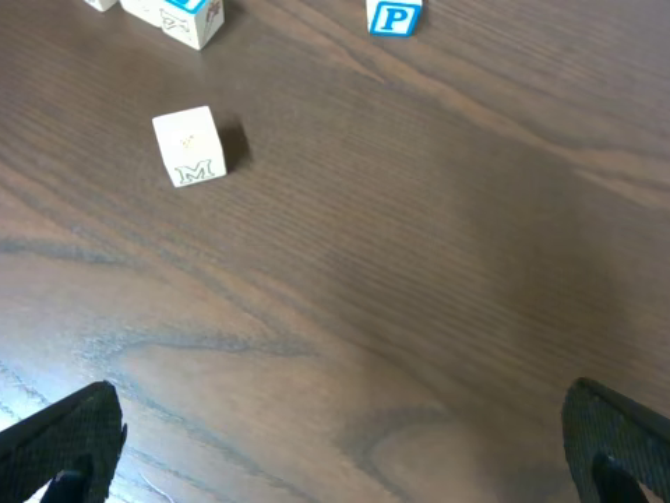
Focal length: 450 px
range to the surface at (272, 271): 25cm
camera range to the surface at (582, 477): 9cm
measured depth of the surface at (401, 222): 27cm
sensor-to-surface at (628, 67) distance: 34cm
the surface at (200, 32) range from camera: 27cm
the surface at (567, 98) ↔ the surface at (272, 271) distance: 24cm
estimated depth of the surface at (567, 98): 32cm
the surface at (376, 151) observed depth: 28cm
